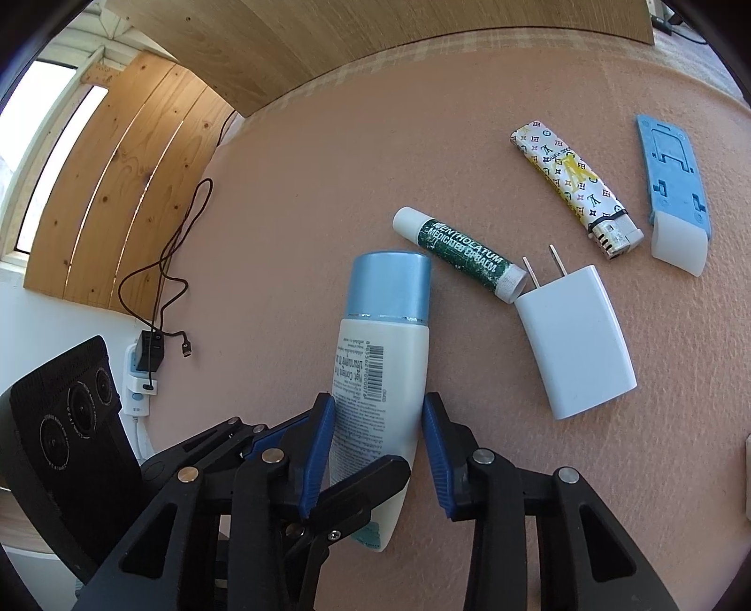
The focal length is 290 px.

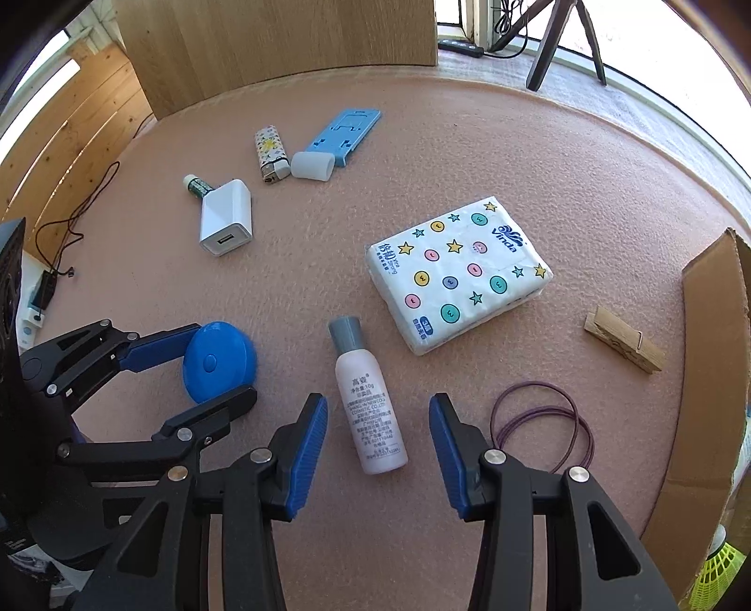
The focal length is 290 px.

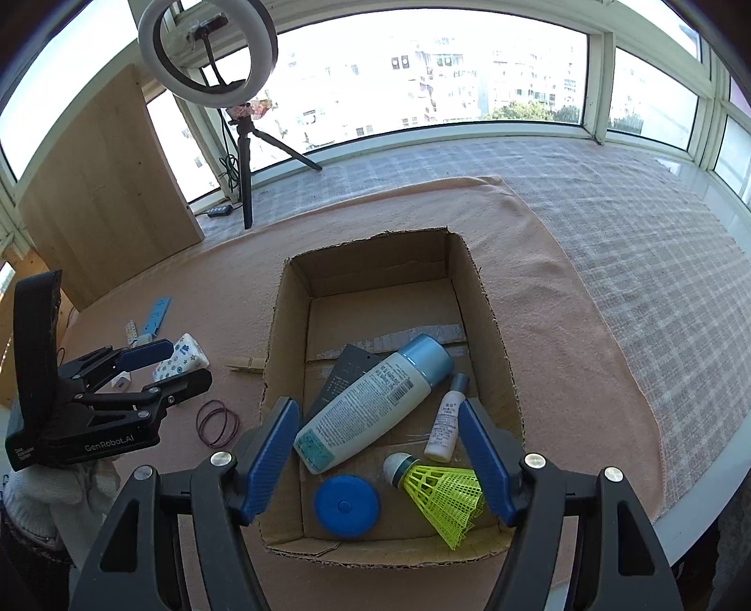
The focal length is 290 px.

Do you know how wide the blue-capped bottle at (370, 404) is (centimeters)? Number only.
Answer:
4.7
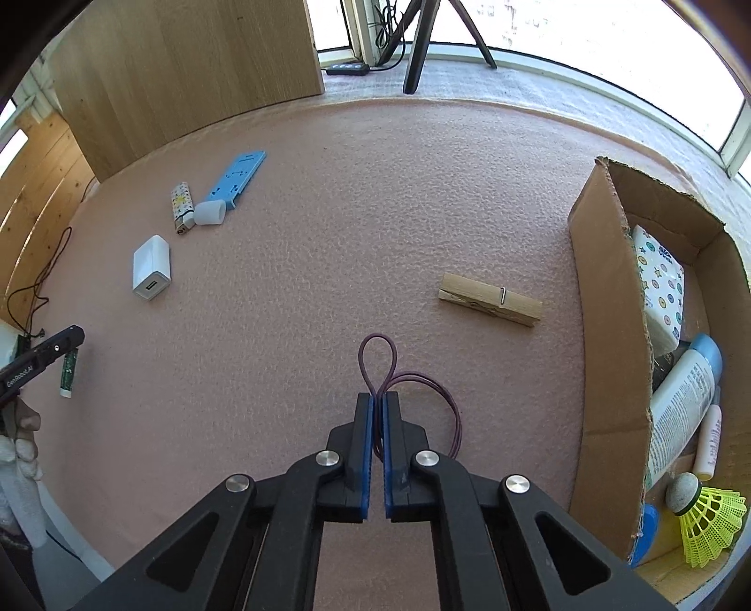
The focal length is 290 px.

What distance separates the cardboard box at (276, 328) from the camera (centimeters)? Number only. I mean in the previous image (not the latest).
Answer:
23.4
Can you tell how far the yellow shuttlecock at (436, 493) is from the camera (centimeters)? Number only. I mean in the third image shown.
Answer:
15.4
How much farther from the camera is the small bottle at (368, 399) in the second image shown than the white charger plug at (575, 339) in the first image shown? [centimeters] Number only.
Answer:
3.8
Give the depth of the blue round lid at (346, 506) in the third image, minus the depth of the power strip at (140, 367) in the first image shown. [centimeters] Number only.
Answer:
-14.4
